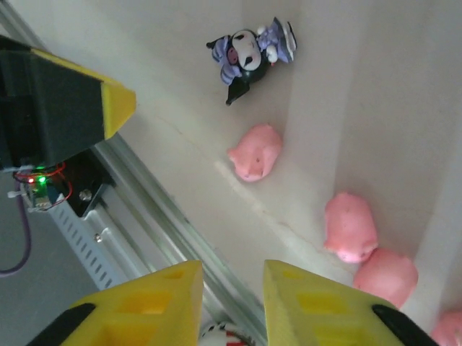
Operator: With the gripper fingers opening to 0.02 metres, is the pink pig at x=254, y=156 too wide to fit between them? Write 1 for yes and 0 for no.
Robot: 1
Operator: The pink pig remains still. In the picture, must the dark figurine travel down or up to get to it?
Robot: Down
